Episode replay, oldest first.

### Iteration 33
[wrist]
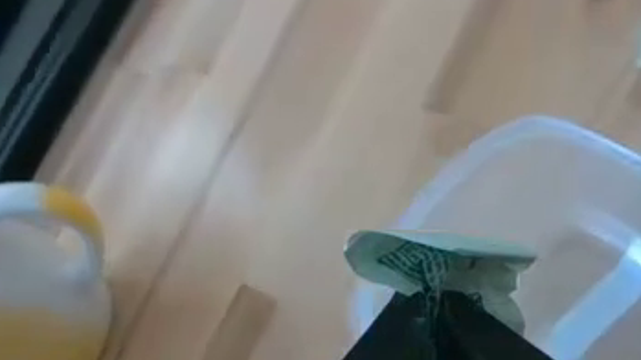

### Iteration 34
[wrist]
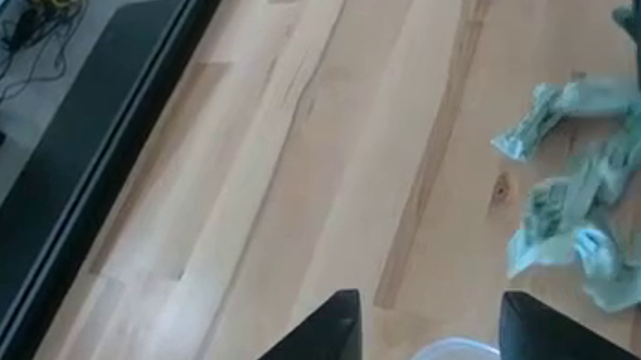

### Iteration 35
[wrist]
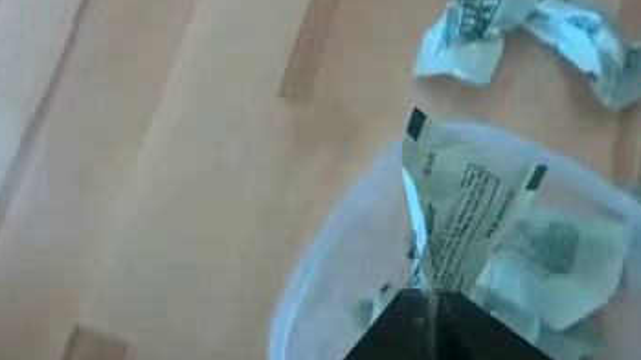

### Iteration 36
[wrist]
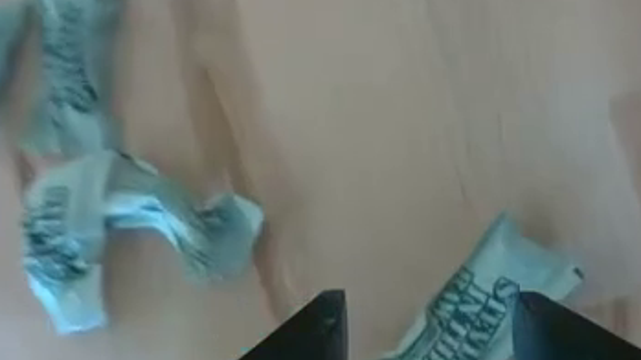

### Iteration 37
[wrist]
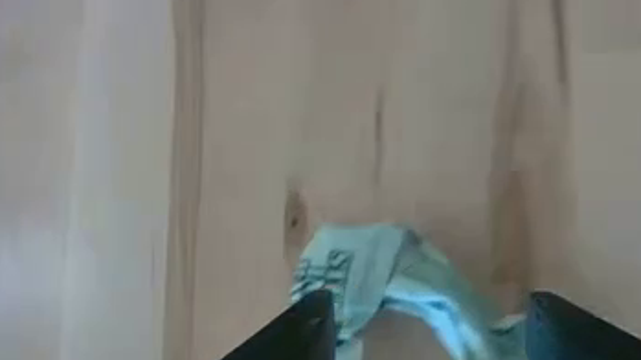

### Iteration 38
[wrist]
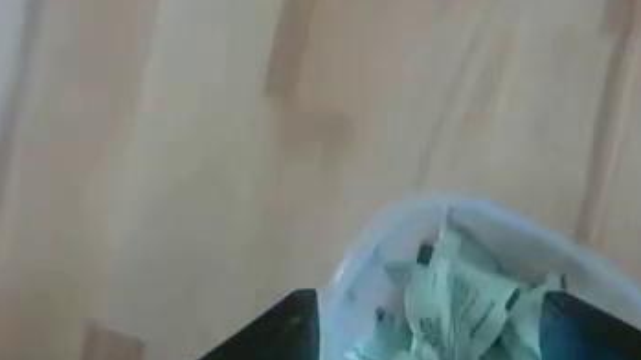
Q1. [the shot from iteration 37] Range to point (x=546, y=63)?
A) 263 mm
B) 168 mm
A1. B

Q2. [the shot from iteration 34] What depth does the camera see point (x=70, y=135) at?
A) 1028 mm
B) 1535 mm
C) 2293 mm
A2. C

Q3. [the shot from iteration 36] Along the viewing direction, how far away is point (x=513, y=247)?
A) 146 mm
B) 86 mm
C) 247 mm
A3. A

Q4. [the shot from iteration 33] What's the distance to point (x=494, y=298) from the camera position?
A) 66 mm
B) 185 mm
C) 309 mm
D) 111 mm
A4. D

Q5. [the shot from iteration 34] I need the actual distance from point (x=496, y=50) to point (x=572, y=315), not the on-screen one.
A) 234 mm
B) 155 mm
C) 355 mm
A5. B

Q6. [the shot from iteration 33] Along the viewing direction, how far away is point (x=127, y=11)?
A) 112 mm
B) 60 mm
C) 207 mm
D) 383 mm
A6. D

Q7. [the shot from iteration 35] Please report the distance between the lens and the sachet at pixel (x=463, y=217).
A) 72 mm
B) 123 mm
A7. B

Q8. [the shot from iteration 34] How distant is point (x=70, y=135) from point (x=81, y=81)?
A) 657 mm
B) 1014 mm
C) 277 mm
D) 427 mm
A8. C

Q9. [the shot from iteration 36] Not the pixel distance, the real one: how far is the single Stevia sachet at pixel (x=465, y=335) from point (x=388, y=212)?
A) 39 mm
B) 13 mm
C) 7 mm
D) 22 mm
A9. A

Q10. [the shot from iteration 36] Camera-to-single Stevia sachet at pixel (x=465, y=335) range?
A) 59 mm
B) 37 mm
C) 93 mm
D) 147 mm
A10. D

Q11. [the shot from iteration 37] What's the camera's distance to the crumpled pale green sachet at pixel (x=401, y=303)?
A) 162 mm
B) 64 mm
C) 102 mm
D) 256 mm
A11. A

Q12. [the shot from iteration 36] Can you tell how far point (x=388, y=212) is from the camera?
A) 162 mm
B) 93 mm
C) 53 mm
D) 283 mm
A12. A

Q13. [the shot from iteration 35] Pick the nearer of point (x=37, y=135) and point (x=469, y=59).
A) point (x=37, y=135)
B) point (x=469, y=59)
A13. B

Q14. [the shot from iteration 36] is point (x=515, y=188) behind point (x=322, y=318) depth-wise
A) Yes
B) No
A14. A

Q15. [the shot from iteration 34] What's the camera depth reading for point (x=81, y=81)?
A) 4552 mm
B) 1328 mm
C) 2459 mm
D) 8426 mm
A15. C

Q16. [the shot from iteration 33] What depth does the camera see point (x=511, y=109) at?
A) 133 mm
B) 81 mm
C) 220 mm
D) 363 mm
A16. C

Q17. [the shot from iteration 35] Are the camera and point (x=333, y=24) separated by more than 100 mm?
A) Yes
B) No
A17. A

